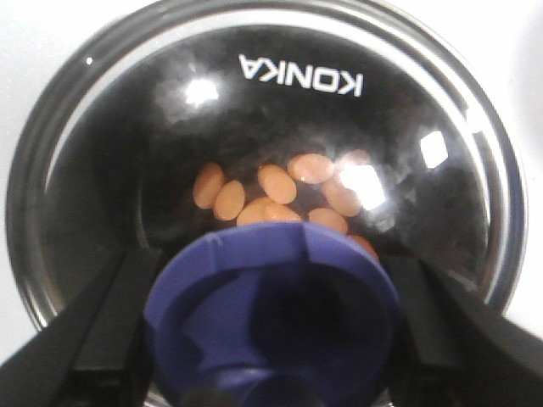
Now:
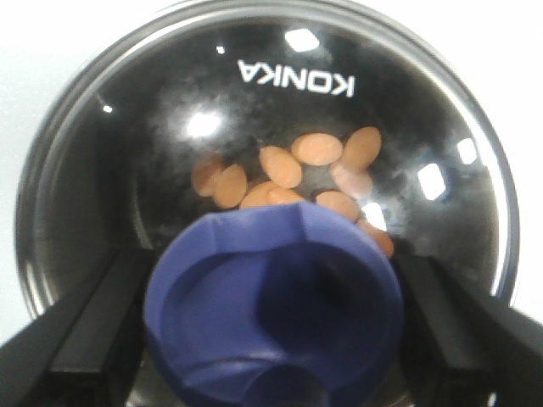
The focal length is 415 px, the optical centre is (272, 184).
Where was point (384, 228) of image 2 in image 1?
hidden
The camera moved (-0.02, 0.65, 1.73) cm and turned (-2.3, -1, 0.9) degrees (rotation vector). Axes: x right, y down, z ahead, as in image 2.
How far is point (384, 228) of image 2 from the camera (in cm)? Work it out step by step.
Match in image 1: hidden, so can't triangulate
Estimated depth: about 21.8 cm
